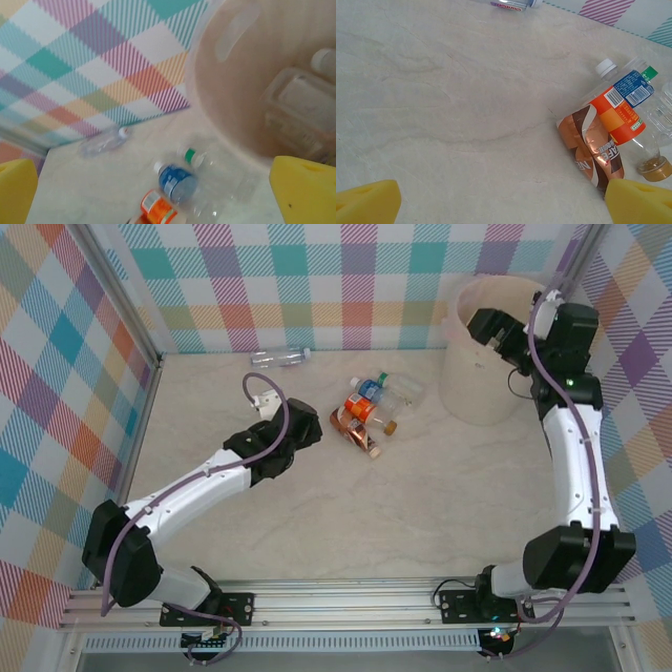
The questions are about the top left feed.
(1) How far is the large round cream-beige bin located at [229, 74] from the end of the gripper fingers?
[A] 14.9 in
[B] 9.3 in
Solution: B
